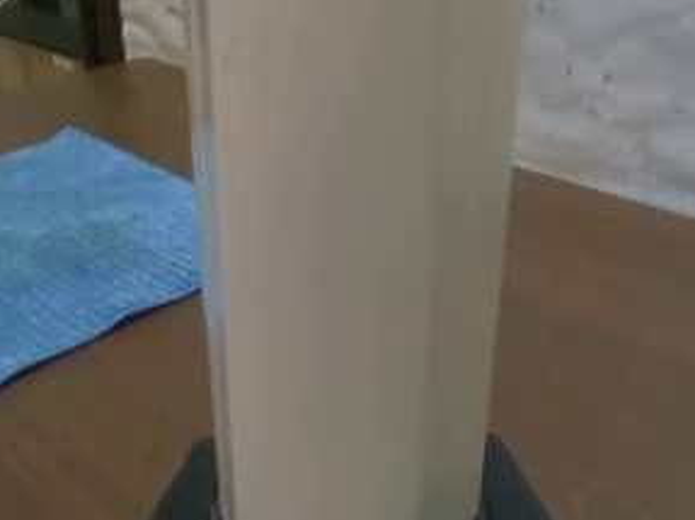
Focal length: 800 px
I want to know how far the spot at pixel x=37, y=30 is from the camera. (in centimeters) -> 121.2
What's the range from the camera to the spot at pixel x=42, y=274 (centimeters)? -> 46.6
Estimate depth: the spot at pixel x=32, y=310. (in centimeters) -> 43.1
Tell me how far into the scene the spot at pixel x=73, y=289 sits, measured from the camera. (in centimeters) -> 44.8
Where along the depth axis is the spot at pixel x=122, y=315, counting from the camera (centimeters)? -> 42.1
